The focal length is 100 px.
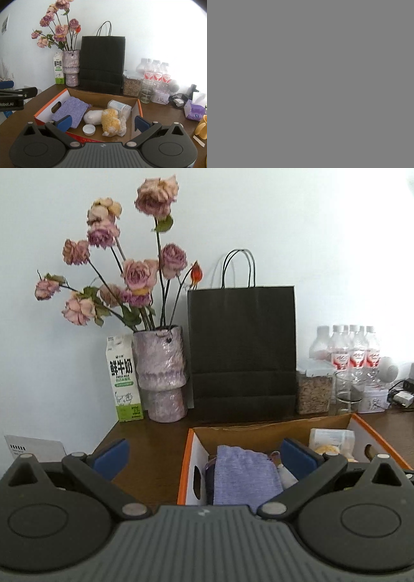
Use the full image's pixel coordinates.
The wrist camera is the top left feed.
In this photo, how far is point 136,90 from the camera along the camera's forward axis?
52.4 centimetres

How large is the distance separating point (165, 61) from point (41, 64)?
102.6cm

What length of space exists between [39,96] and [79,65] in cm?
32.3

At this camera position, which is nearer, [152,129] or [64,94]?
[152,129]

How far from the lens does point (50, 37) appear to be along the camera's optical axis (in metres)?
0.484

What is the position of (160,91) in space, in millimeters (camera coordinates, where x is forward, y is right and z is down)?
(478, 319, -7)

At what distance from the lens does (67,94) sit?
1.401 feet

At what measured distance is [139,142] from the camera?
0.058 m

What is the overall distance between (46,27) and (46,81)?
522 millimetres

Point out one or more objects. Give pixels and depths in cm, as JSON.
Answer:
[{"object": "tipped plastic jar", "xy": [120, 107], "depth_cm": 33.5}, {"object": "black paper bag", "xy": [102, 62], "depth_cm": 50.8}, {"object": "dark wooden table", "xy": [161, 116], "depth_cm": 38.7}, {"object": "purple knitted cloth", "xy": [73, 109], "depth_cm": 33.3}, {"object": "white cap", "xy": [89, 129], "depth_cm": 29.5}, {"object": "cardboard box", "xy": [137, 107], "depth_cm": 34.9}]

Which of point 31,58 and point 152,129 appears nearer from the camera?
point 152,129

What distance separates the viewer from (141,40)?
486 mm

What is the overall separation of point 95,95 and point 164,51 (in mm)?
495

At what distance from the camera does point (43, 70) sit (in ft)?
2.554

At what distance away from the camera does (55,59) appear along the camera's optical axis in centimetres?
58.3

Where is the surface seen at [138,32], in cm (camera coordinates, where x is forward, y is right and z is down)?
(46.8, 21.1, -37.0)

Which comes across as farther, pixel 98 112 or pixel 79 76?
pixel 79 76

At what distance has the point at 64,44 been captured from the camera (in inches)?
19.63
